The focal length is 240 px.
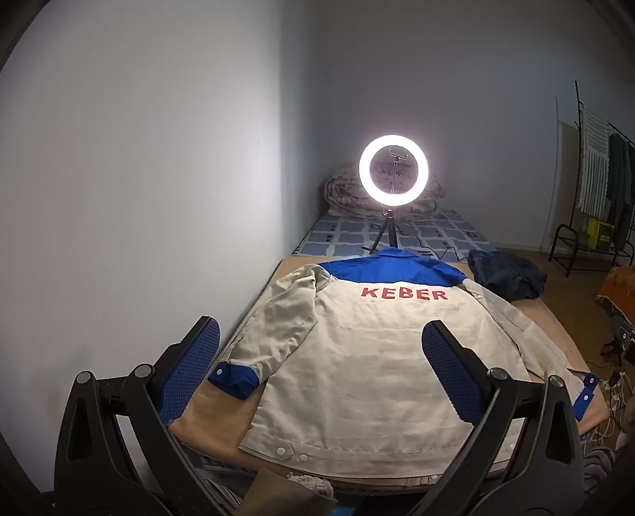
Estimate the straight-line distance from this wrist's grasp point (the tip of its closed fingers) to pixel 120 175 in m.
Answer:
0.330

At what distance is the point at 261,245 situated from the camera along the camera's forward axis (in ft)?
2.565

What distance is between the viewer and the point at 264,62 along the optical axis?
0.600 m

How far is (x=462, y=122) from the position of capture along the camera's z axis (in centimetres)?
144.7

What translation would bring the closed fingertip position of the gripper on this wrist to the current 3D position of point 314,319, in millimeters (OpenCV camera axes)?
(-6, 146, 499)

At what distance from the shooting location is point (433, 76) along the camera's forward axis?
1.335 meters

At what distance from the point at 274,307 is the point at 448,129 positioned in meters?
1.746

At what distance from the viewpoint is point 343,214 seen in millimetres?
1516

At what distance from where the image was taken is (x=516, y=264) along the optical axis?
26.74 inches

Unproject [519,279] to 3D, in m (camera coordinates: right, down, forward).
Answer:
(0.683, 0.096, 0.614)

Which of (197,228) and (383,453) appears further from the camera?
(197,228)

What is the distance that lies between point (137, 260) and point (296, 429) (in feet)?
1.246

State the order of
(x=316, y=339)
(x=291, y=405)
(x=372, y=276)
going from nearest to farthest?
1. (x=291, y=405)
2. (x=316, y=339)
3. (x=372, y=276)

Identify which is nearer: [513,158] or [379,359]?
[379,359]

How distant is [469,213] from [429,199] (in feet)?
2.266

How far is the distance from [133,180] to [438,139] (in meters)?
1.882

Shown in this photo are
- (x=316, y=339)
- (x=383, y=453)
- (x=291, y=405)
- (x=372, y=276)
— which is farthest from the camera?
(x=372, y=276)

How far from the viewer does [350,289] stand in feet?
2.480

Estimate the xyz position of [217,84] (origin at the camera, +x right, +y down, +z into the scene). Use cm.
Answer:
(-22.0, -36.7, 41.8)

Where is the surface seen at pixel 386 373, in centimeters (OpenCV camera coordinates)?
(14.1, 24.9, 44.1)

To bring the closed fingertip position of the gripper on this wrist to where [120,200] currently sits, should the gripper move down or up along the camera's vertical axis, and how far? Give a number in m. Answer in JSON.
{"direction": "up", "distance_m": 0.106}

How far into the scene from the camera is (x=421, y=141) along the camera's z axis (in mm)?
1580

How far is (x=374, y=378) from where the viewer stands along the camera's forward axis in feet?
1.409

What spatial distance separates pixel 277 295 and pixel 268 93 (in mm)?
656

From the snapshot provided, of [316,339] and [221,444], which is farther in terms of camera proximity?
[316,339]

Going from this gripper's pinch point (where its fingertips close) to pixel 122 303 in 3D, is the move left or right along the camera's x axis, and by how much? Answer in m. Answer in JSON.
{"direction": "left", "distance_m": 0.288}

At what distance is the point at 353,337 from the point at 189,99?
62.3cm
